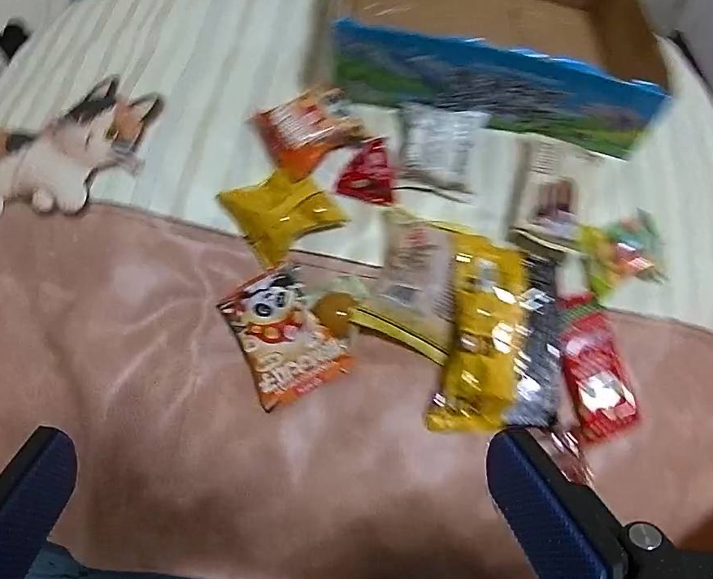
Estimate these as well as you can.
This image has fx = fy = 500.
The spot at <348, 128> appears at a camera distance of 44.6 centimeters.
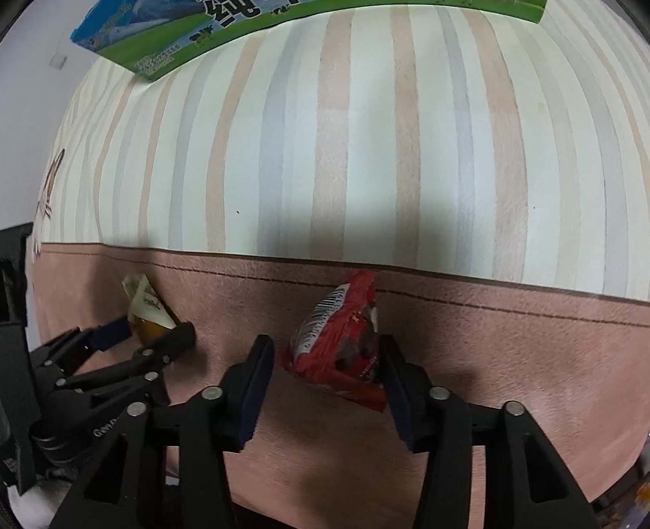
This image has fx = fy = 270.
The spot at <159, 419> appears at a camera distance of 6.0 centimeters.
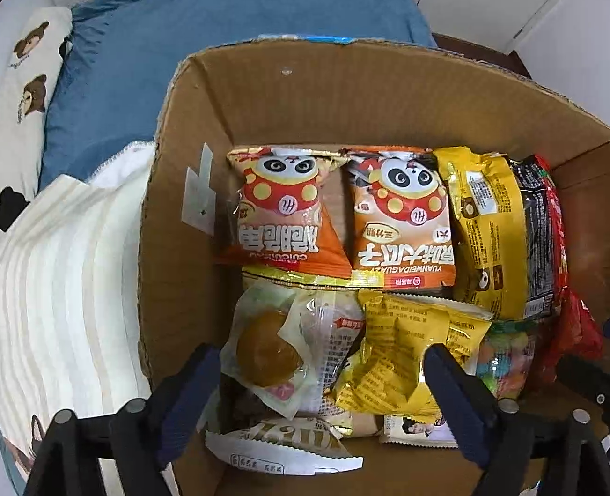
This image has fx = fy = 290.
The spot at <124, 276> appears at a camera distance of 19.0 centimeters.
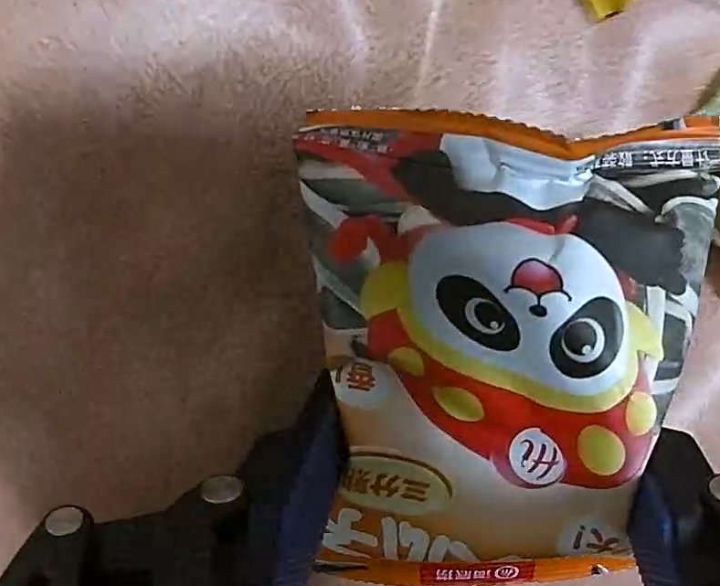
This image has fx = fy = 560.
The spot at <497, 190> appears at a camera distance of 7.3 centimeters.
